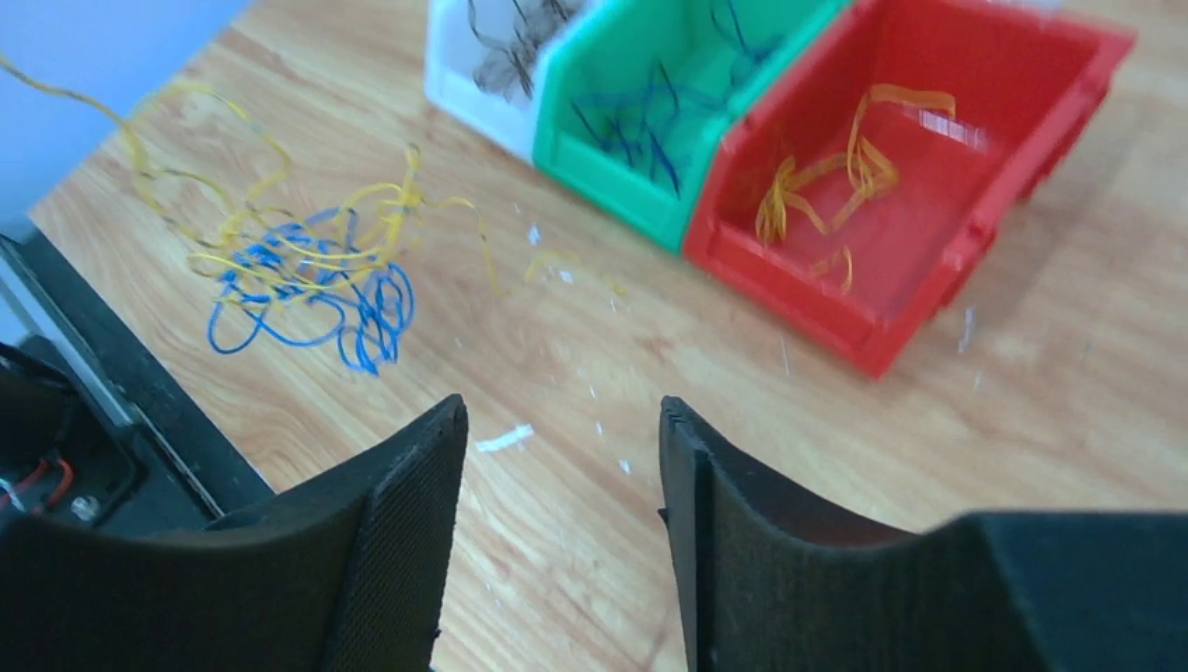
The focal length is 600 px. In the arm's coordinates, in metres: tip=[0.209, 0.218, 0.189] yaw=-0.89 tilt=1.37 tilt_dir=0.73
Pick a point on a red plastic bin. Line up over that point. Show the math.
Red plastic bin: at (1024, 63)
Spot straight below the gripper: (662, 535)
Gap right in the image ≈ 0.198 m
Gap up in the image ≈ 0.201 m
Image right, in the arm's axes = (cos(yaw), sin(yaw)) = (cos(-0.89), sin(-0.89)) = (0.629, -0.777)
Image up, in the arm's axes = (-sin(yaw), cos(yaw)) = (0.777, 0.629)
Move = gap right * image right + gap up * image up = 0.198 * (0.629, -0.777) + 0.201 * (0.777, 0.629) = (0.281, -0.027) m
Target = tip + move = (0.209, 0.218) + (0.281, -0.027) = (0.490, 0.191) m
Length of the move = sqrt(0.281^2 + (-0.027)^2) = 0.282 m
Lined up already (within 0.02 m)? 0.282 >= 0.02, so no
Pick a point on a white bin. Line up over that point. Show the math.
White bin: at (500, 118)
Spot straight below the gripper: (662, 535)
Gap right in the image ≈ -0.085 m
Gap up in the image ≈ 0.257 m
Image right, in the arm's axes = (cos(yaw), sin(yaw)) = (cos(-0.89), sin(-0.89)) = (0.629, -0.777)
Image up, in the arm's axes = (-sin(yaw), cos(yaw)) = (0.777, 0.629)
Move = gap right * image right + gap up * image up = -0.085 * (0.629, -0.777) + 0.257 * (0.777, 0.629) = (0.146, 0.228) m
Target = tip + move = (0.209, 0.218) + (0.146, 0.228) = (0.355, 0.446) m
Length of the move = sqrt(0.146^2 + 0.228^2) = 0.271 m
Lined up already (within 0.02 m)? 0.271 >= 0.02, so no
